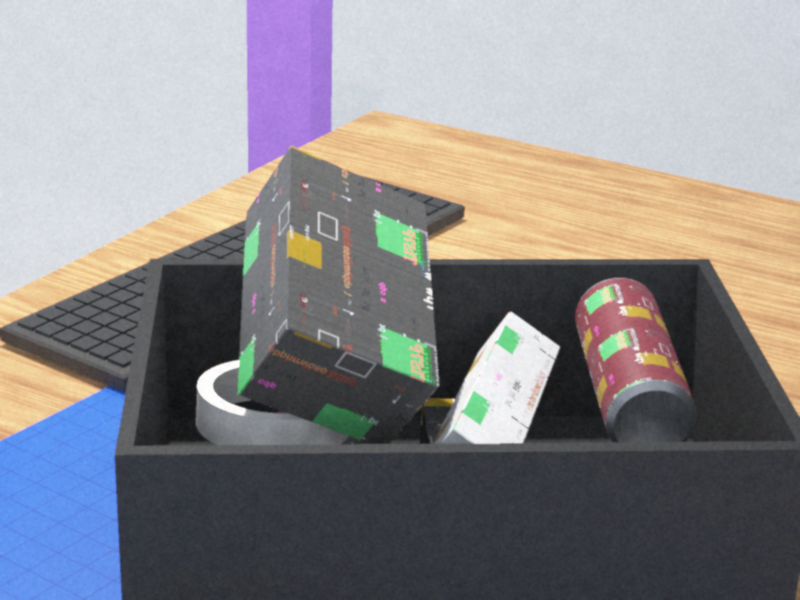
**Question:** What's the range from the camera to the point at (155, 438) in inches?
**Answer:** The camera is 41.3 inches from the point at (155, 438).

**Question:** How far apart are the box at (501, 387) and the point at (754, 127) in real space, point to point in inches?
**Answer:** About 122.5 inches, straight-line.

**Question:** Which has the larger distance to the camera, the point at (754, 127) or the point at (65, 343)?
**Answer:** My answer is the point at (754, 127).

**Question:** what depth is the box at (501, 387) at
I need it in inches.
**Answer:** Around 39.9 inches.

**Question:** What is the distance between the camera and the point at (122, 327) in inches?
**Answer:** Somewhere near 49.6 inches.

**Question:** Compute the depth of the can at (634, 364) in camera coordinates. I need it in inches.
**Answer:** Depth: 38.4 inches.

